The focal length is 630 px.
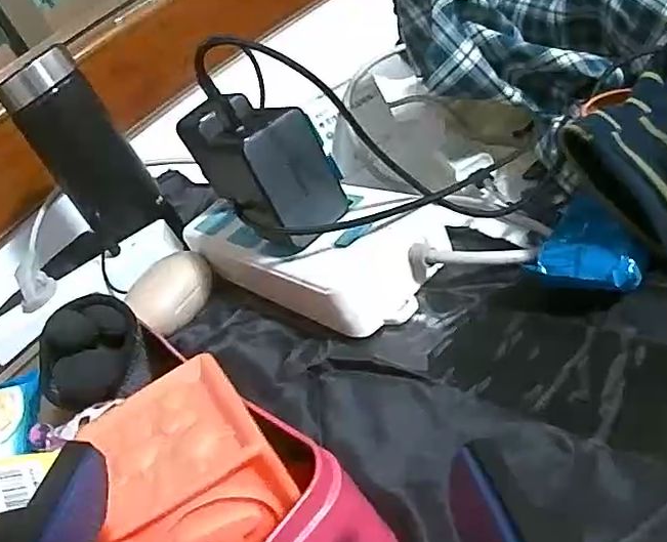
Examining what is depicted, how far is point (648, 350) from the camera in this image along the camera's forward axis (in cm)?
21.9

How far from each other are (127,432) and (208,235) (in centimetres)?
23.1

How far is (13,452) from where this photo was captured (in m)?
0.242

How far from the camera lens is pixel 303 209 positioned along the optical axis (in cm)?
31.9

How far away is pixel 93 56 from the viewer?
25.03 inches

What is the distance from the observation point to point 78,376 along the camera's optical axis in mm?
250

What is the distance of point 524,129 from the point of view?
0.439m

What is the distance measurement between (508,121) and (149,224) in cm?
29.2

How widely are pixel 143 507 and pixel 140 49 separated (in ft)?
2.064

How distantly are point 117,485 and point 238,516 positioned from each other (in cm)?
3.7

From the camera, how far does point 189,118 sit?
0.392 m

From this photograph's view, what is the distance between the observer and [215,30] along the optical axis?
0.724m

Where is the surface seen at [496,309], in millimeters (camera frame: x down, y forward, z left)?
(17, 278, -74)

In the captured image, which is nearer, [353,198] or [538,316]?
[538,316]

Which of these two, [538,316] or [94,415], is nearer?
[94,415]

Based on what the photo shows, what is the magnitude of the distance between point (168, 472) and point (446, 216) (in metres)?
0.214

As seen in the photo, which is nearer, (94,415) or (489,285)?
(94,415)

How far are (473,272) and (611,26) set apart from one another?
193 mm

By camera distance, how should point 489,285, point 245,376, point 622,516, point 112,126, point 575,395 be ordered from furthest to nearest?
point 112,126 > point 245,376 > point 489,285 > point 575,395 > point 622,516

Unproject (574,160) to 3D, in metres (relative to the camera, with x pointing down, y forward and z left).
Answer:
(-0.048, 0.257, -0.105)

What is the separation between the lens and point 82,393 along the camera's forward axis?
0.248 m

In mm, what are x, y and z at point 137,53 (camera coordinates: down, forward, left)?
(-251, 668, 220)

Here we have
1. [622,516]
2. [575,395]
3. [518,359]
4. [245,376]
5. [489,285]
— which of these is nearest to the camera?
[622,516]
